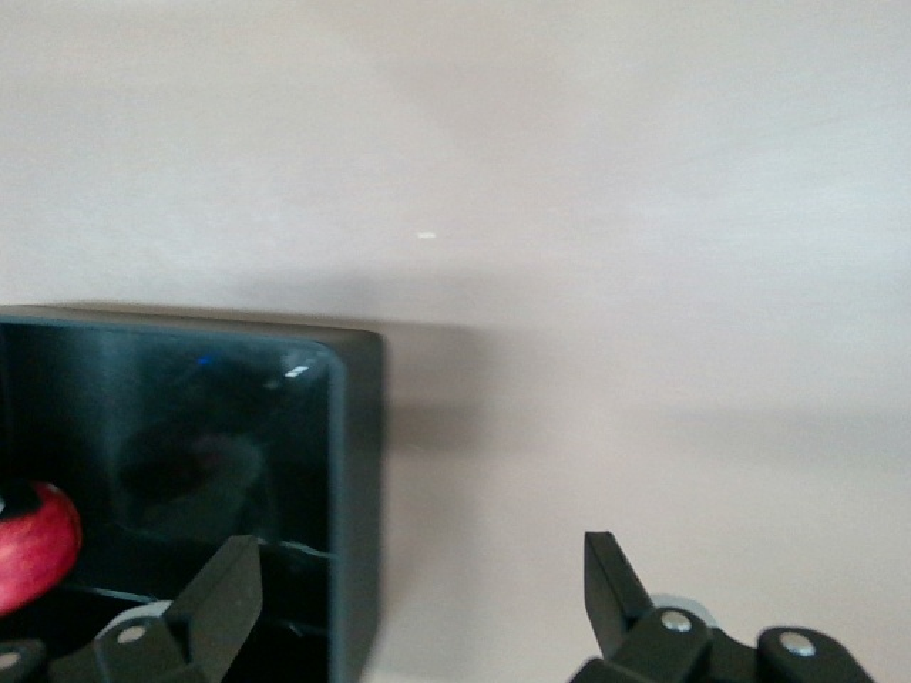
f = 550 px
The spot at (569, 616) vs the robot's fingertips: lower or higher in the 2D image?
lower
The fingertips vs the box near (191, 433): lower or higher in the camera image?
lower
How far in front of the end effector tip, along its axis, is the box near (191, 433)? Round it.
approx. 20 centimeters
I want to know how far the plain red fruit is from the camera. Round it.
approx. 34 centimeters
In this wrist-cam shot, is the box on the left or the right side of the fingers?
left
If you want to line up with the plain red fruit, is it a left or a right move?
left
